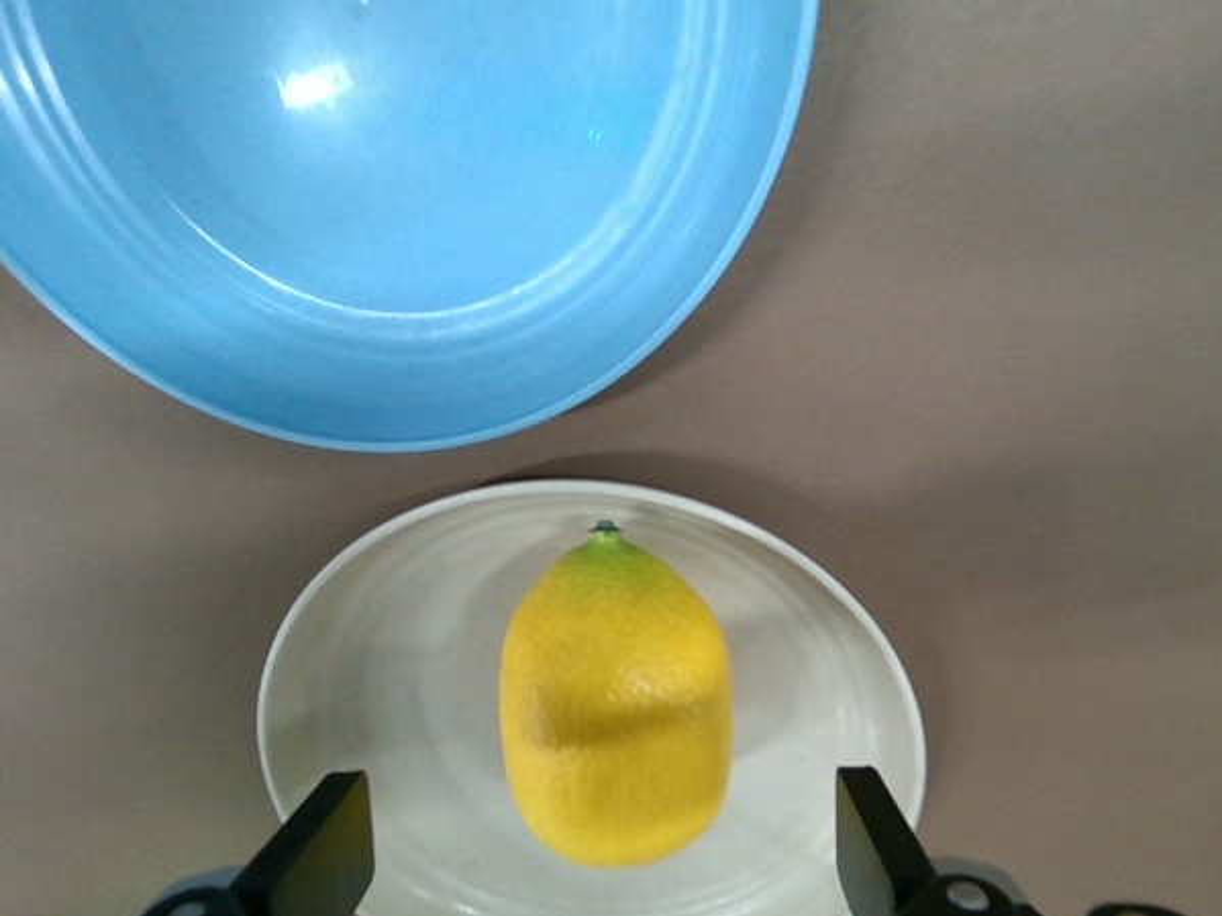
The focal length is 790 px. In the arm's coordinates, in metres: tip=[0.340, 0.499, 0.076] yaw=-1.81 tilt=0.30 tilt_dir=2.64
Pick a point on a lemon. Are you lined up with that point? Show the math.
Lemon: at (615, 678)
Spot straight below the gripper: (614, 729)
Gap right in the image ≈ 0.000 m
Gap up in the image ≈ 0.010 m
Image right, in the arm's axes = (cos(yaw), sin(yaw)) = (cos(-1.81), sin(-1.81)) = (-0.237, -0.972)
Image up, in the arm's axes = (-sin(yaw), cos(yaw)) = (0.972, -0.237)
Move = gap right × image right + gap up × image up = 0.000 × (-0.237, -0.972) + 0.010 × (0.972, -0.237) = (0.010, -0.002) m
Target = tip + move = (0.340, 0.499) + (0.010, -0.002) = (0.350, 0.497) m
Distance to move = √(0.010² + (-0.002)²) = 0.010 m
Lined up (within 0.02 m)? 0.010 < 0.02, so yes
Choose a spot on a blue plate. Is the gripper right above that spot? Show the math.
Blue plate: at (382, 225)
Spot straight below the gripper: (614, 729)
Gap right in the image ≈ -0.057 m
Gap up in the image ≈ 0.106 m
Image right, in the arm's axes = (cos(yaw), sin(yaw)) = (cos(-1.81), sin(-1.81)) = (-0.237, -0.972)
Image up, in the arm's axes = (-sin(yaw), cos(yaw)) = (0.972, -0.237)
Move = gap right × image right + gap up × image up = -0.057 × (-0.237, -0.972) + 0.106 × (0.972, -0.237) = (0.117, 0.030) m
Target = tip + move = (0.340, 0.499) + (0.117, 0.030) = (0.457, 0.529) m
Distance to move = √(0.117² + 0.030²) = 0.121 m
Lined up (within 0.02 m)? 0.121 ≥ 0.02, so no
